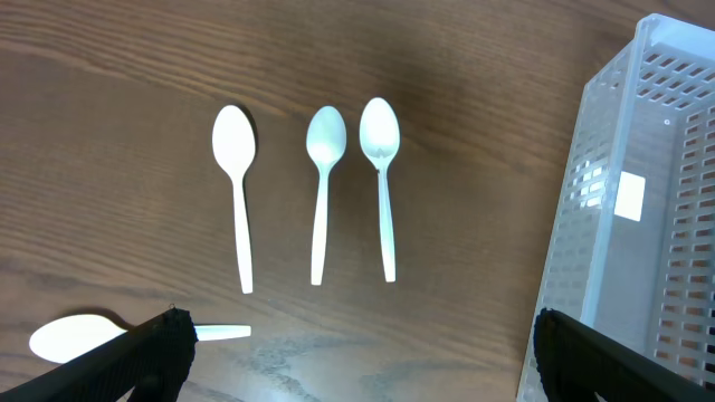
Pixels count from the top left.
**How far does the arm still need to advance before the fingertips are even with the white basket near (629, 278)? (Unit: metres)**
approx. 0.197 metres

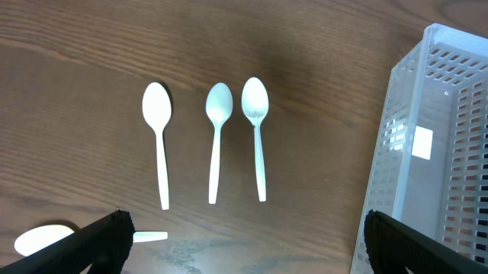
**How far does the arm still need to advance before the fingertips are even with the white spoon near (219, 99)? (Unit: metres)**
approx. 0.265 metres

